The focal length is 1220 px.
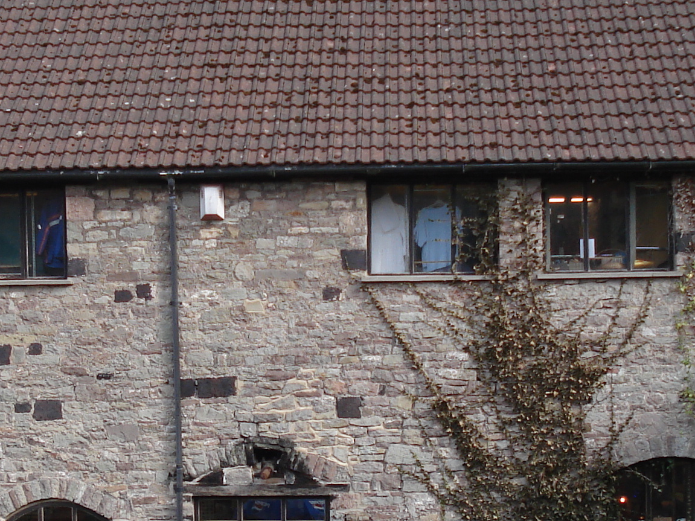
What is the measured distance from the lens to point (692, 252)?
1286 centimetres

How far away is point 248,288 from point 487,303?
2.50 metres

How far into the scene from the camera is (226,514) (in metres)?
12.8

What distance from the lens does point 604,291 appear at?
12.9m

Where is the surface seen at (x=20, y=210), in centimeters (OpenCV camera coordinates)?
(-352, -54, 1309)

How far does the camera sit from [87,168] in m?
12.7

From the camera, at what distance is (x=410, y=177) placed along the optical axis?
42.7ft

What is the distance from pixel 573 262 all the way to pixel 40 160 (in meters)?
5.67

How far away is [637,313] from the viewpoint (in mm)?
12805

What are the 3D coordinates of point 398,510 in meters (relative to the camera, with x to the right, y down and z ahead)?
(0.53, 2.61, 12.61)

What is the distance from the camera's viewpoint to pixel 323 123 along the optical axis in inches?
520

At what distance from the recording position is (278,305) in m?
12.9

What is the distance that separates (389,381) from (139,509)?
2987 mm

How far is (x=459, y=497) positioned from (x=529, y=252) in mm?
2656

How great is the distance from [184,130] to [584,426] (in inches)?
206

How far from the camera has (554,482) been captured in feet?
41.0

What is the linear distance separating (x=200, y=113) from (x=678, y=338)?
559 centimetres

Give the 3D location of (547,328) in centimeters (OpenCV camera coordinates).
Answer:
(206, 71, 1276)
